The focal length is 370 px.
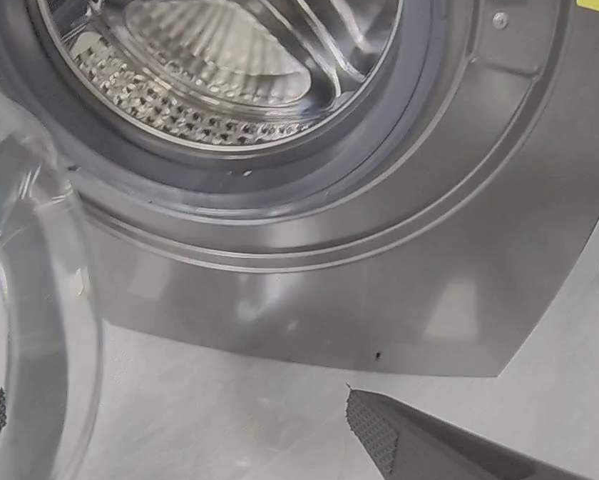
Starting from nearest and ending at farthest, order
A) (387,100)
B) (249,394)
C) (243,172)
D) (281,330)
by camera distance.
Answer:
(387,100)
(243,172)
(281,330)
(249,394)

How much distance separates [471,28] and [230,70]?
37.8 cm

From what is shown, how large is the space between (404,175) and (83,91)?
0.29 meters

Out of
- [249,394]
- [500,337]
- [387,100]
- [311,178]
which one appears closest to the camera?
[387,100]

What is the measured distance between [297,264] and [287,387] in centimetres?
25.1

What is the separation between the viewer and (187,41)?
1.524 ft

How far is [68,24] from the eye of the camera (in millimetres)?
370

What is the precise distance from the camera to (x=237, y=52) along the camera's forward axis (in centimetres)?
47.5

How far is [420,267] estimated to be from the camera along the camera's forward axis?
1.061 feet

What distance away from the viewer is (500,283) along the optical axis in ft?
1.07

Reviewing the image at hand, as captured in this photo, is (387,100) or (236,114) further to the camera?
(236,114)

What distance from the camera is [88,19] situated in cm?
41.8

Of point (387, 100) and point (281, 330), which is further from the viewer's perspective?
point (281, 330)

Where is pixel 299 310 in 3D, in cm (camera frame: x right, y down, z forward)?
(0.1, 7.5, 40.6)

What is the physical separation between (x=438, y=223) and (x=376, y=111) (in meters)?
0.10

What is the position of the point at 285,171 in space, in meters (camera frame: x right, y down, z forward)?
(-0.010, -0.054, 0.300)

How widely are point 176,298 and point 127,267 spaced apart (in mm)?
73

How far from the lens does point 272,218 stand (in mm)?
307

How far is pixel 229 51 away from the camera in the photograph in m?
0.47

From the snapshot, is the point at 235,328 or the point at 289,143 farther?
the point at 235,328

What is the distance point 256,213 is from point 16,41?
0.25m

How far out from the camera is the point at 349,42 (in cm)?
46.2

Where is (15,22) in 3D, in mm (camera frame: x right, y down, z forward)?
(-210, -173, 200)
